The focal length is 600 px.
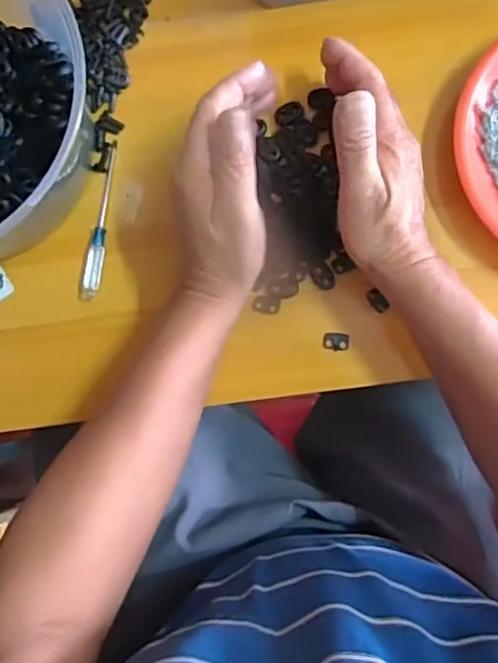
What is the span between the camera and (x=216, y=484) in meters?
0.520

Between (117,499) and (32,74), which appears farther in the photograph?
(32,74)

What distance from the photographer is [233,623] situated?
0.349 m

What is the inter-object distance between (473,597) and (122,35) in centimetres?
46.9

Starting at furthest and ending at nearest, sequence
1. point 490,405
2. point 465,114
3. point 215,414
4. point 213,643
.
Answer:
point 215,414 → point 465,114 → point 490,405 → point 213,643

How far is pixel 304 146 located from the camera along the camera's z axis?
0.438m

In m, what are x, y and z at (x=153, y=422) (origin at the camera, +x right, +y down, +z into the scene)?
(-0.059, 0.056, 0.373)

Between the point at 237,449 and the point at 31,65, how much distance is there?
35.2cm

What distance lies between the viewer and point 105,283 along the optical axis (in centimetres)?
45.0

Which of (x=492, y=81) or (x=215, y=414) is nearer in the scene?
(x=492, y=81)

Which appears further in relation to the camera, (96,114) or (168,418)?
(96,114)

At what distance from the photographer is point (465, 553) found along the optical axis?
476 mm

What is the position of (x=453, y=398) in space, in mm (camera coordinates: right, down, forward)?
(130, 43, 381)

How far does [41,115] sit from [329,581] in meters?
0.369

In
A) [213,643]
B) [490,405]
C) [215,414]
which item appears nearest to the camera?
[213,643]

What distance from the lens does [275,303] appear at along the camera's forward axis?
43.7 centimetres

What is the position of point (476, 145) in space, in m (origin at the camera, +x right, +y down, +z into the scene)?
(0.163, -0.134, 0.423)

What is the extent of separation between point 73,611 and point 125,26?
0.408m

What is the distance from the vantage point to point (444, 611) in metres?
0.357

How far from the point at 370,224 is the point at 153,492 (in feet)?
0.700

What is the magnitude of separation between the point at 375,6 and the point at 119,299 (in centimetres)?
30.5

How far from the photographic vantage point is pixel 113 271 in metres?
0.450

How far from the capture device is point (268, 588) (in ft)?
1.258
